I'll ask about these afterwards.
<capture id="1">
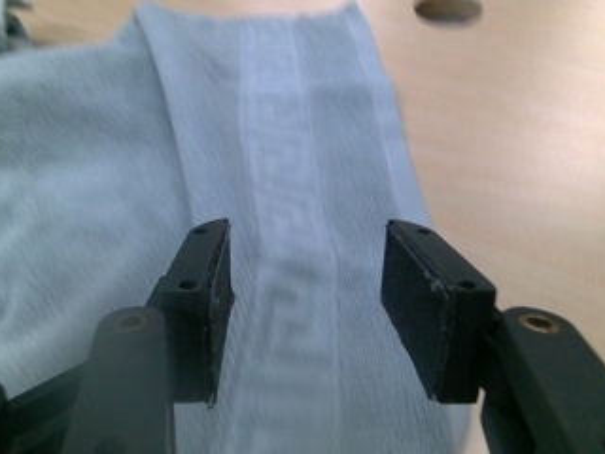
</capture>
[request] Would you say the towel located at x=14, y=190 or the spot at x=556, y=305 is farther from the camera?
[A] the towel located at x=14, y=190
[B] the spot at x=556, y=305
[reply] [A]
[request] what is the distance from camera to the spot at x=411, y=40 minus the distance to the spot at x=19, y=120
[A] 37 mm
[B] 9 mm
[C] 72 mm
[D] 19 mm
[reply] [C]
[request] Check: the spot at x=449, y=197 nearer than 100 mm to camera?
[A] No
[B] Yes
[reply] [A]
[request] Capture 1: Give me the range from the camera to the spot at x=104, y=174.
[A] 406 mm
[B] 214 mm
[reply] [B]
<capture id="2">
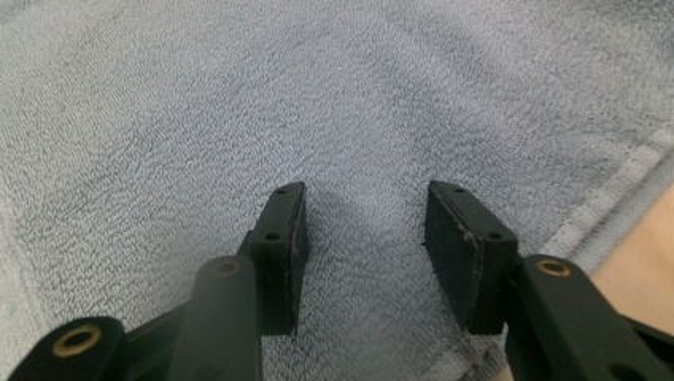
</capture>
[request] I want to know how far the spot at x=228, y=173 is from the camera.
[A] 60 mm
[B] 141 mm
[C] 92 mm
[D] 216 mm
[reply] [B]
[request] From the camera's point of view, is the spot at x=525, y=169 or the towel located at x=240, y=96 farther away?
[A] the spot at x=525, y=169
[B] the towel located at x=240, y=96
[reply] [B]
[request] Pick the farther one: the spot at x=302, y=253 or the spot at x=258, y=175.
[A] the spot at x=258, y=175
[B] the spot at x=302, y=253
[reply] [A]
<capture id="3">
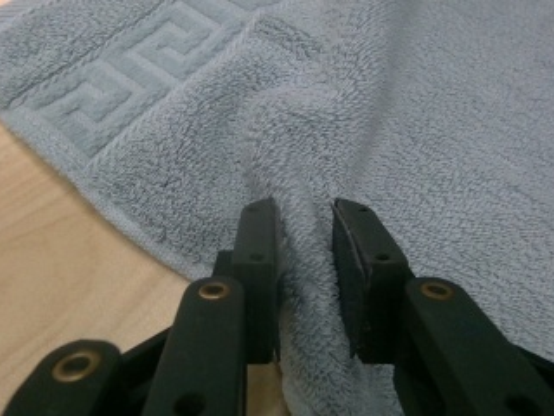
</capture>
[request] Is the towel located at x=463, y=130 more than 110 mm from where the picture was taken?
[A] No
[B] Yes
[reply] [B]
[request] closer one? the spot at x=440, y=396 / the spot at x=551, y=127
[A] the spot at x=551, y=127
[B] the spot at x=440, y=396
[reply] [B]
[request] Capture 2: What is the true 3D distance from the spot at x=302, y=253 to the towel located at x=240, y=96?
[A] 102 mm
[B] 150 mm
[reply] [A]
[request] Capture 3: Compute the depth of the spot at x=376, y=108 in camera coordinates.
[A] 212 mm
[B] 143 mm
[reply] [B]
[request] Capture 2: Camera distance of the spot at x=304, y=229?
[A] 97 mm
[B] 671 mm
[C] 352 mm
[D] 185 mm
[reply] [A]
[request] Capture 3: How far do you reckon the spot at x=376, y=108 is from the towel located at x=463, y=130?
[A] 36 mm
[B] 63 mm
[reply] [A]
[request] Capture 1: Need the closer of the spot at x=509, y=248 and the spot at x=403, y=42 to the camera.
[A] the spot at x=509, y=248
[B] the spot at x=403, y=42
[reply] [A]
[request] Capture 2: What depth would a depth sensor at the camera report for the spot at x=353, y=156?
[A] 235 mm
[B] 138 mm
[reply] [B]
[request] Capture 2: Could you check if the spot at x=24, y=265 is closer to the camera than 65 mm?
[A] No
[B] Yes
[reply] [A]
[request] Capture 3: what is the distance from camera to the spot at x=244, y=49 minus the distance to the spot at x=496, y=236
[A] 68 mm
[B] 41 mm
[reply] [B]
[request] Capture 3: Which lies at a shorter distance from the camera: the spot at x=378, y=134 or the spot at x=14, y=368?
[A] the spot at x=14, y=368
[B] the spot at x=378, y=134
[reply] [A]
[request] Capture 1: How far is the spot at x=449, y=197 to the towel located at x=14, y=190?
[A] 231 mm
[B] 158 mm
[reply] [A]
